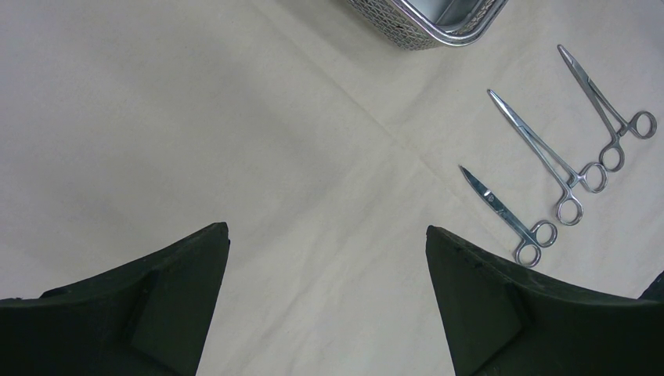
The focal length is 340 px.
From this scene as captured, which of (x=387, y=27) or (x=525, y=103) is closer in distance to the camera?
(x=387, y=27)

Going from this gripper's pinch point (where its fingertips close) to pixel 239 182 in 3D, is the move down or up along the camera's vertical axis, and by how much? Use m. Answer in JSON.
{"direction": "up", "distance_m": 0.024}

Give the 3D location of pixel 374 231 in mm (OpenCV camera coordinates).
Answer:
(37, 36, 295)

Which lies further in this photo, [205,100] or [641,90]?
[641,90]

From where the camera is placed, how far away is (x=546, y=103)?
0.990ft

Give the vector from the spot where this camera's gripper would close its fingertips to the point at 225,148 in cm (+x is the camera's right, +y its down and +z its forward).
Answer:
(-7.8, -5.0, 10.8)

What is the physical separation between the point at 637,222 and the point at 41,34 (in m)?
0.545

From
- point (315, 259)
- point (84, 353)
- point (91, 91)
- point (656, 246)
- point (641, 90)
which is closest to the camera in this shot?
point (84, 353)

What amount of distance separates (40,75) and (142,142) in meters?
0.075

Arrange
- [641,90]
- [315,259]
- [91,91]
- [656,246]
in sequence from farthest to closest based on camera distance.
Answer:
[656,246] > [641,90] > [315,259] > [91,91]

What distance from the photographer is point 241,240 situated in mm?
275

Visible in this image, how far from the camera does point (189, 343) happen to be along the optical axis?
10.8cm

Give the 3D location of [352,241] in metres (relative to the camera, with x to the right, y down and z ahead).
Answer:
(0.018, 0.045, 0.293)

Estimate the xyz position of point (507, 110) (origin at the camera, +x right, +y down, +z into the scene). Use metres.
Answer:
(0.154, -0.070, 0.295)

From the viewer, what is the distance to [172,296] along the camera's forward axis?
0.097 meters

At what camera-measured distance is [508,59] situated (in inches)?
11.26

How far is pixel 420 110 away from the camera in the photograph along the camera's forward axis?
28.0 cm

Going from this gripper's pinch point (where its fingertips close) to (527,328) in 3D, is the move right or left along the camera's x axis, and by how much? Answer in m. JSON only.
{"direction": "right", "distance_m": 0.045}

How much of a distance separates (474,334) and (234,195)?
20.9cm

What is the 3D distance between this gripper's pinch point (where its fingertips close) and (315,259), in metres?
0.147

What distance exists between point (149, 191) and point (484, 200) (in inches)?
11.14

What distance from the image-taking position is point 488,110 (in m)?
0.293

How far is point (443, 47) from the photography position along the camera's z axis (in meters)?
0.273

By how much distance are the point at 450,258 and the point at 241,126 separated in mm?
191

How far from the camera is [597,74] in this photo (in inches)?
12.02

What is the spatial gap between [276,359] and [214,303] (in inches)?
7.94

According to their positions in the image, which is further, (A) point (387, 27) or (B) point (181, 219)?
(B) point (181, 219)
